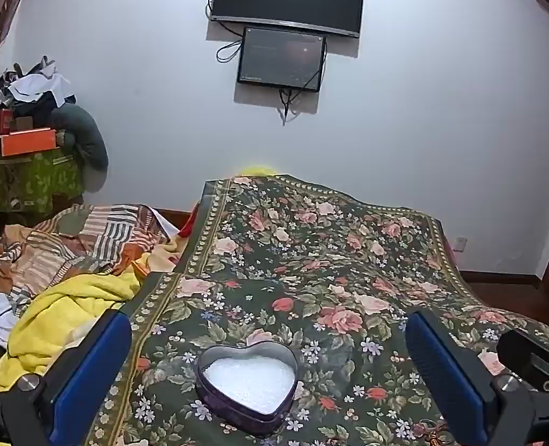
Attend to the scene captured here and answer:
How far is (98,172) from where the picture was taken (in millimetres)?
1671

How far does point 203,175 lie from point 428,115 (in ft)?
4.111

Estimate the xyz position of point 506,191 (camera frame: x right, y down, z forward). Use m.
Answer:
(1.462, -0.196, 1.691)

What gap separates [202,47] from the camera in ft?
4.815

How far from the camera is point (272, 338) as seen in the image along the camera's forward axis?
376 mm

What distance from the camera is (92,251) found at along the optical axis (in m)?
0.908

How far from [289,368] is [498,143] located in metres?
1.950

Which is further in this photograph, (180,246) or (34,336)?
(180,246)

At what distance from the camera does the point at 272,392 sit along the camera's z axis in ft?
0.909

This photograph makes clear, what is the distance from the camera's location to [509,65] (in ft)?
4.695

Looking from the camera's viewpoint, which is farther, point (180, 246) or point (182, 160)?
point (182, 160)

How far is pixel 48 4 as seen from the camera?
1.304 m

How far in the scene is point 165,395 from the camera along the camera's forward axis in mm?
277

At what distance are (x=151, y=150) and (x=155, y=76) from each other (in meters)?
0.397

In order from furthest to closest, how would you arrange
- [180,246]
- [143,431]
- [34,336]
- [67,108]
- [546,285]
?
[546,285]
[67,108]
[180,246]
[34,336]
[143,431]

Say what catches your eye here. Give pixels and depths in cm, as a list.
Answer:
- heart-shaped tin (249, 391): 27.8 cm
- floral bedspread (321, 250): 77.4 cm

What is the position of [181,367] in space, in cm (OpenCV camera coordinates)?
(-9.9, 15.4, 31.6)

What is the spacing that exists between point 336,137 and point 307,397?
1.481 meters
